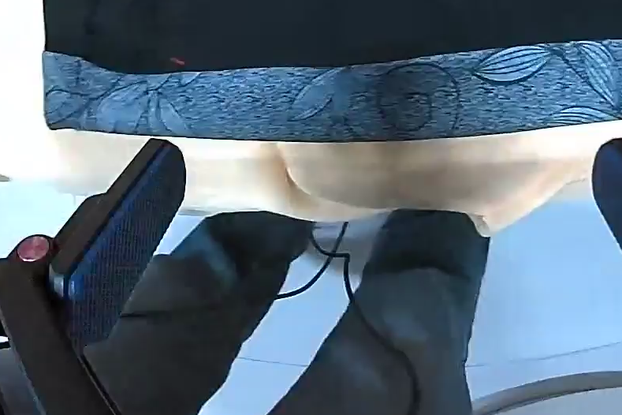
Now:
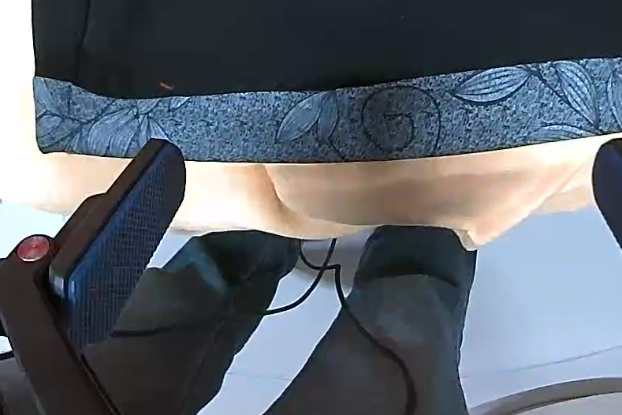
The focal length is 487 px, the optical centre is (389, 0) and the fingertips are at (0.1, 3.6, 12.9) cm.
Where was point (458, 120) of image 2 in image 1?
[477, 100]
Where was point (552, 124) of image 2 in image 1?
[573, 106]
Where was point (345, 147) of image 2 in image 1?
[360, 126]
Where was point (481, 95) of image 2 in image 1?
[501, 75]
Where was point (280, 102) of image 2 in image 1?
[294, 79]
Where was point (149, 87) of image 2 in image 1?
[160, 63]
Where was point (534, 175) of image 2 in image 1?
[554, 159]
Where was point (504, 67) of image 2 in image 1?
[525, 46]
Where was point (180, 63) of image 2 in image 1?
[194, 39]
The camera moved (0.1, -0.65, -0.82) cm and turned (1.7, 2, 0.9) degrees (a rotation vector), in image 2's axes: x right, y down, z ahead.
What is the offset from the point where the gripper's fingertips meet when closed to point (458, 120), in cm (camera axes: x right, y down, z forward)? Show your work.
In image 1: (477, 100)
Lens distortion: small
With the camera's turn undone = (477, 100) rotated by (-1.7, -2, -0.9) degrees = (462, 113)
Shift in y = 113 - 120 = -7 px, too small to triangulate
Depth ~ 29.9 cm
Right of the camera ~ 4.4 cm
Down from the camera ~ 7.5 cm
From the fingertips = (right, down, depth) - fingertips = (4.4, 7.5, 29.9) - (0.1, 3.6, 12.9) = (4.3, 3.9, 17.0) cm
Between the fingers? no
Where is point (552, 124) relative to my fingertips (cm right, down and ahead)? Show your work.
In image 1: (573, 106)
Lens distortion: too large to triangulate
Depth ~ 29.5 cm
Right of the camera ~ 10.5 cm
Down from the camera ~ 8.0 cm
From the fingertips = (right, down, depth) - fingertips = (10.5, 8.0, 29.5) - (0.1, 3.6, 12.9) = (10.4, 4.4, 16.6) cm
Between the fingers? no
